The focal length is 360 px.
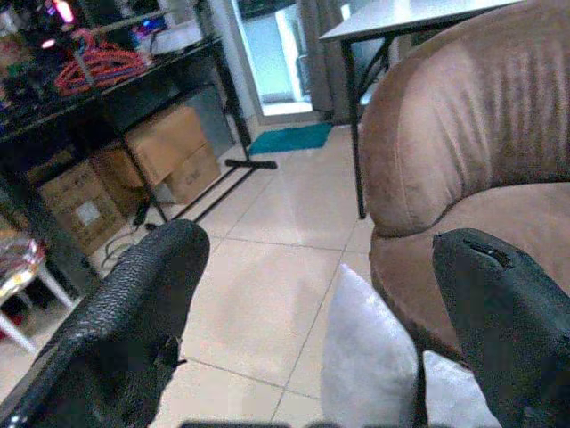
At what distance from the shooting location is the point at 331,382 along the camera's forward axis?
29.05 inches

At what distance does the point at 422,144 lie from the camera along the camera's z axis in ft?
2.453

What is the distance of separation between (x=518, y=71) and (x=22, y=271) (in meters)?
1.601

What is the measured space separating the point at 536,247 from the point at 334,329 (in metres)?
0.406

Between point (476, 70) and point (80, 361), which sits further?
point (476, 70)

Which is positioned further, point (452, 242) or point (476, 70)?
point (476, 70)

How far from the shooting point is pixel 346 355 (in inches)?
26.90

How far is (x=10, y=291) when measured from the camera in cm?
122.4

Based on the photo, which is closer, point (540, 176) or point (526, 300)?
point (526, 300)

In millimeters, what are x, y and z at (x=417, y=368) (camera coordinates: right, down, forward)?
(210, 260, 605)

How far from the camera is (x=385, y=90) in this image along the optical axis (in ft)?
2.607

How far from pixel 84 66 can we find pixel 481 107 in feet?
4.324

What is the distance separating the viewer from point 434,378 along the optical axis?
58.9 centimetres

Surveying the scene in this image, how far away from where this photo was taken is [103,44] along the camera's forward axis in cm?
135.3

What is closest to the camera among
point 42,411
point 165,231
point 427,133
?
point 42,411

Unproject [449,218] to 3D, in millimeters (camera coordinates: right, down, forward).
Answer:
(355, 13, 815)

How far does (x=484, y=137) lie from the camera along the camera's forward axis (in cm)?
82.8

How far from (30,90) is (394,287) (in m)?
1.628

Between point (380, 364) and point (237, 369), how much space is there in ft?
1.944

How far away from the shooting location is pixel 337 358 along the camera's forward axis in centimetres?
71.1

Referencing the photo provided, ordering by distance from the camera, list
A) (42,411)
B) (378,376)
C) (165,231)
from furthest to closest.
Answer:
(378,376), (165,231), (42,411)

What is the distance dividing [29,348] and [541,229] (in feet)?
5.426

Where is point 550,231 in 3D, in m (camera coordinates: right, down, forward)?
(0.496, 0.035, 0.692)
